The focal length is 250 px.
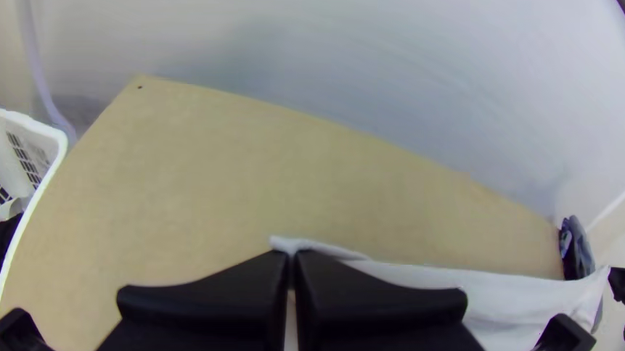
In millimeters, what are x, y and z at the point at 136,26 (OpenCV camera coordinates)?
(-276, -249, 276)

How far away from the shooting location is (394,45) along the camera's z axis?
30.1 cm

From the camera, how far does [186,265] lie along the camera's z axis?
6.80 inches

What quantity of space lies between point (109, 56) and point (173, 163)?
0.33m

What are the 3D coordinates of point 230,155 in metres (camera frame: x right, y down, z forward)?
(-0.084, -0.021, 0.248)

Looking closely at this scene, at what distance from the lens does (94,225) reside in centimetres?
16.0

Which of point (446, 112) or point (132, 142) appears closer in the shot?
point (132, 142)

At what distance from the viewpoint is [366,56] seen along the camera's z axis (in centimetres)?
32.1

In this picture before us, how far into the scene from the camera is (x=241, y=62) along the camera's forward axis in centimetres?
34.3

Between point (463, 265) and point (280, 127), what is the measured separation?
279mm

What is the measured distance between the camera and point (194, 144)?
24.3 cm

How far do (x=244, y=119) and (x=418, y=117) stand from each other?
0.907 feet

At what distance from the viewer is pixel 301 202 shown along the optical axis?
0.24 meters

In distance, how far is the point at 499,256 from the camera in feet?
0.92

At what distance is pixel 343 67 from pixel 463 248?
295 millimetres

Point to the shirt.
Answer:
(503, 295)

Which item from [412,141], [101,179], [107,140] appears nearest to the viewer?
[101,179]

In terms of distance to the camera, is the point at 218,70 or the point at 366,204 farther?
the point at 218,70
